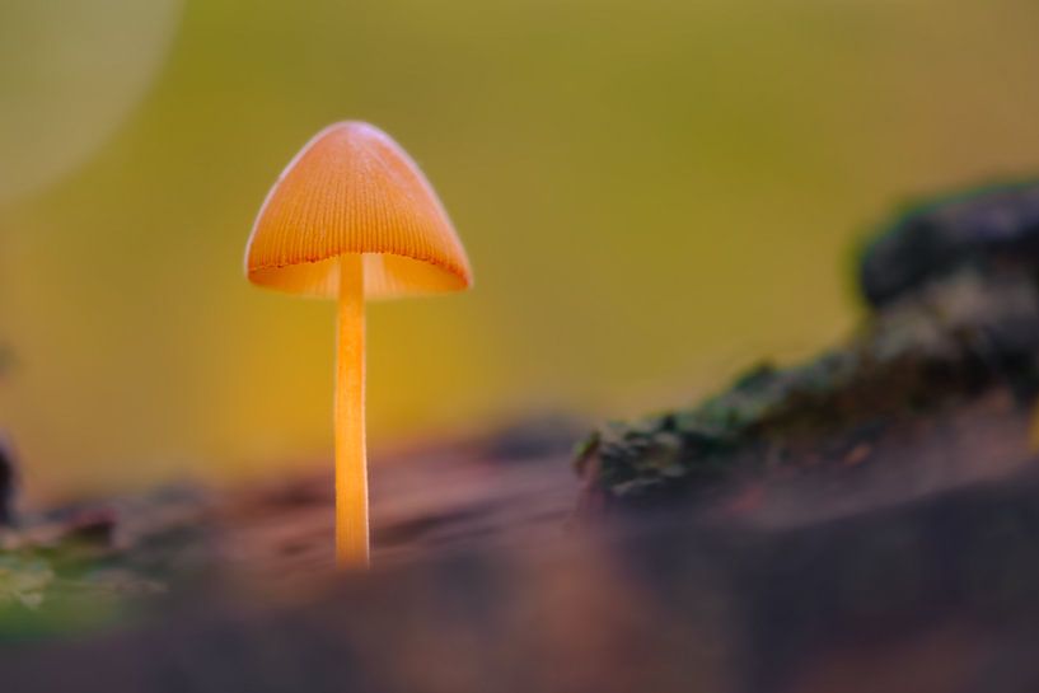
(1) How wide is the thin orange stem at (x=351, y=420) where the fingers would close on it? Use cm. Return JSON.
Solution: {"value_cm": 0.2}
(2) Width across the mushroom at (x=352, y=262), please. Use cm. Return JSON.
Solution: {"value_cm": 1.5}
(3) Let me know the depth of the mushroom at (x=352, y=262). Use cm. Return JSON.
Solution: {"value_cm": 8.7}
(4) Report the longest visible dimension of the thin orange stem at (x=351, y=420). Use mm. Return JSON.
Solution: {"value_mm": 20}
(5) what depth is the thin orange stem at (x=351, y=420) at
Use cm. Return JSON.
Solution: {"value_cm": 8.2}
